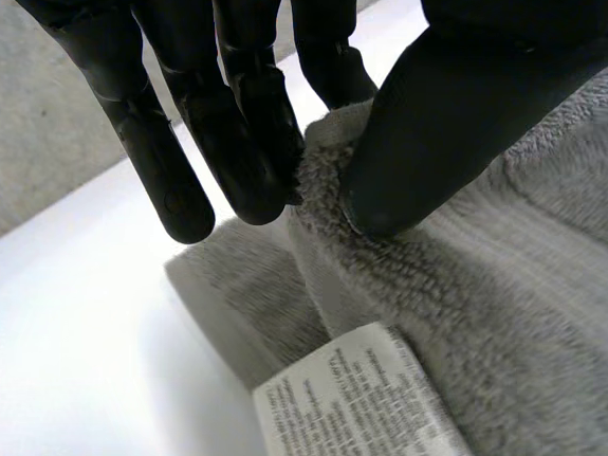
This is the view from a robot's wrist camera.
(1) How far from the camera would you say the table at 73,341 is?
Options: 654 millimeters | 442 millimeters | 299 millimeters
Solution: 299 millimeters
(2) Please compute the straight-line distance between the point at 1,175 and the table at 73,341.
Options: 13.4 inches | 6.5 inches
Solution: 13.4 inches
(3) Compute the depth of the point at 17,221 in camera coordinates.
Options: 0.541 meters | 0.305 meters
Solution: 0.541 meters
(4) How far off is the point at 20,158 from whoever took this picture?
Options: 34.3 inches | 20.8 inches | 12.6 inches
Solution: 20.8 inches
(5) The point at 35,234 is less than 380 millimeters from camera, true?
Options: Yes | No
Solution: No
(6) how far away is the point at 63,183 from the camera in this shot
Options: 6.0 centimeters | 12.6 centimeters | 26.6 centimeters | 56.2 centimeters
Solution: 56.2 centimeters
